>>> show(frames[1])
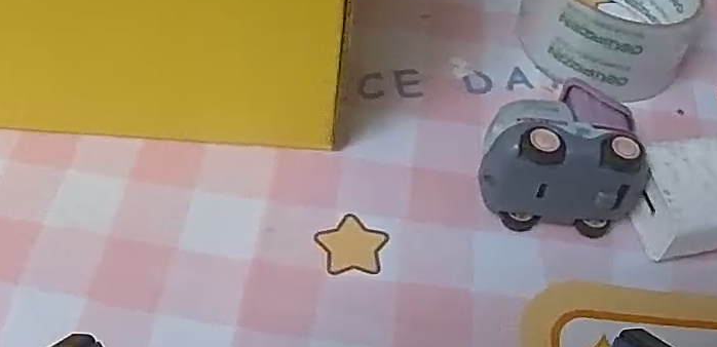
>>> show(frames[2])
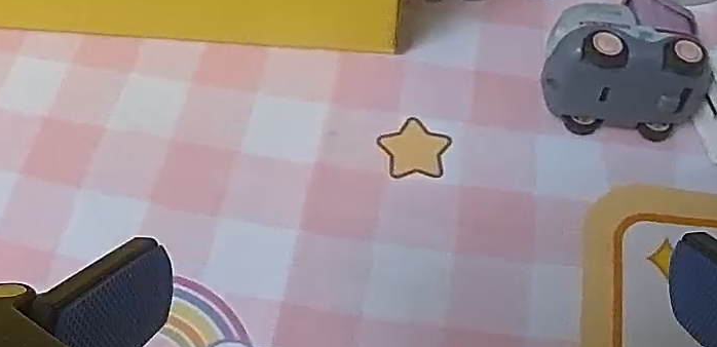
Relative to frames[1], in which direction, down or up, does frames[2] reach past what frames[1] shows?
Down
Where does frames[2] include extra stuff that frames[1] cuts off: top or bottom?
Bottom
